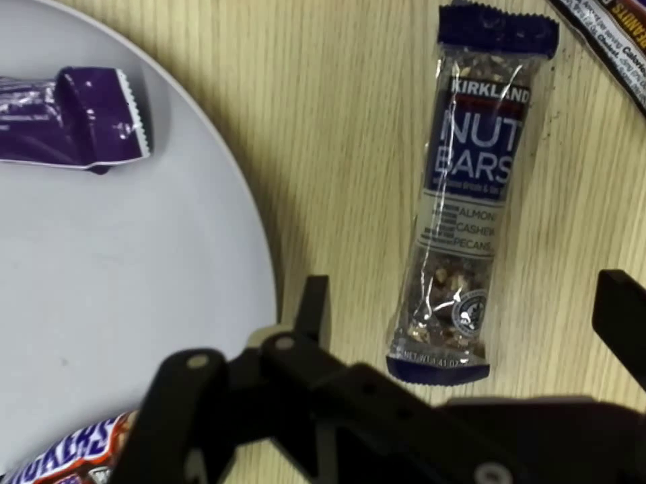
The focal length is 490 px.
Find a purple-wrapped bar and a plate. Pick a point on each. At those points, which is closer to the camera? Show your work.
Purple-wrapped bar: pixel (62, 122), depth ~ 19.3 cm
Plate: pixel (104, 269), depth ~ 23.0 cm
Depths: 19.3 < 23.0
Closer: purple-wrapped bar
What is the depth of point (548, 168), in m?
0.208
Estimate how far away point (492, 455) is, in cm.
7.2
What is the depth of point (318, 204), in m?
0.219
